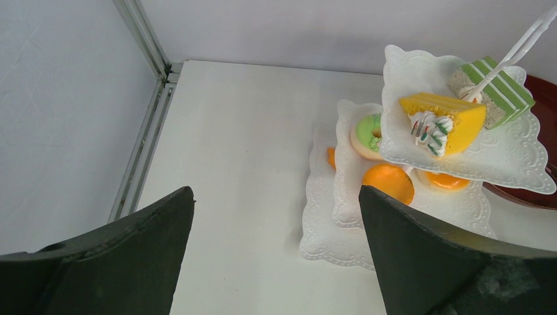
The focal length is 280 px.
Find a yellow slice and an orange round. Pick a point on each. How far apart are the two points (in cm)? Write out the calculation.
Yellow slice: pixel (465, 111), depth ≈ 22.2 cm
Orange round: pixel (385, 176), depth ≈ 34.9 cm
Difference in the image plane ≈ 6.2 cm
Depth difference = 34.9 − 22.2 = 12.7 cm
Distance = √(difference in the image plane² + depth difference²) = √(6.2² + 12.7²) = 14.1 cm
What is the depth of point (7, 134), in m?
0.330
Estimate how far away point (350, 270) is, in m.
0.451
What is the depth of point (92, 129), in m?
0.470
